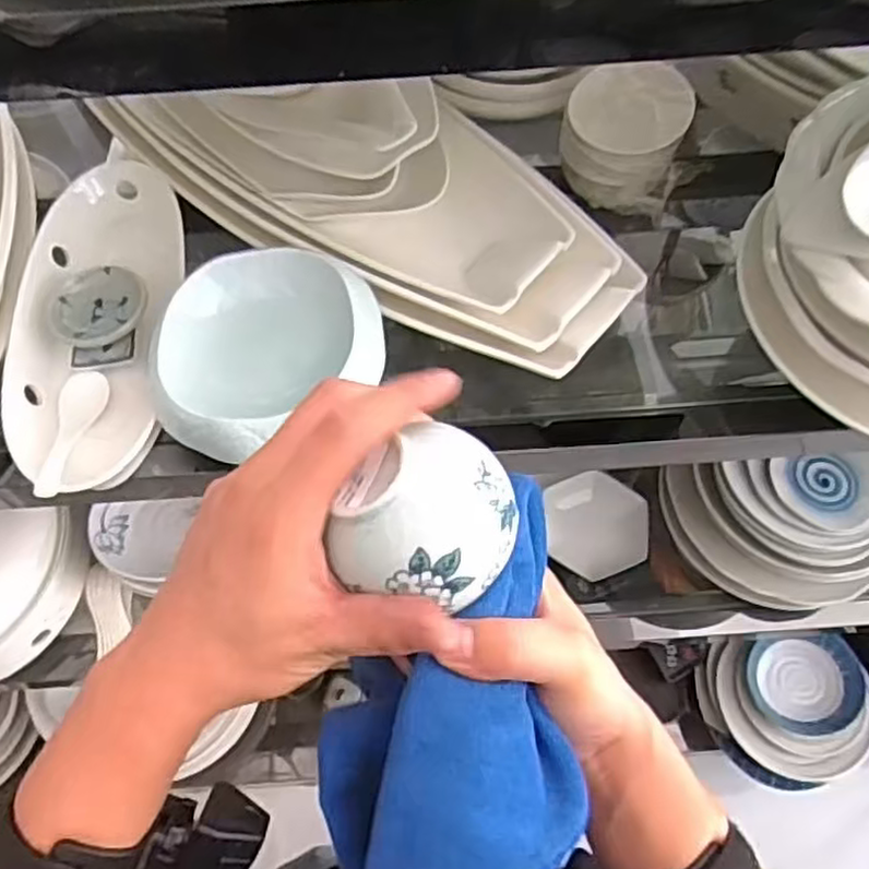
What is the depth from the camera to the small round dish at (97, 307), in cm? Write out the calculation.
Edges: (49, 306), (145, 306)
Real size across the view: about 8.5 cm
Size in pixels = 145 - 49 = 96 px
Focal length: about 770 px
Distance from the camera = focal length * real size / size in pixels = 770 * 8.5 / 96 = 68.2 cm
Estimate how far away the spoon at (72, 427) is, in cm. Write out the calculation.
Edges: (96, 371), (37, 497)
Real size across the view: about 11.3 cm
Size in pixels = sqrt((96 - 37)^2 + (497 - 371)^2) = 139 px
Distance from the camera = focal length * real size / size in pixels = 770 * 11.3 / 139 = 62.6 cm
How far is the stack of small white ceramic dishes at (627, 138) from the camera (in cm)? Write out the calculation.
Edges: (627, 63), (627, 212)
Real size across the view: about 14.4 cm
Size in pixels = 212 - 63 = 149 px
Distance from the camera = focal length * real size / size in pixels = 770 * 14.4 / 149 = 74.4 cm
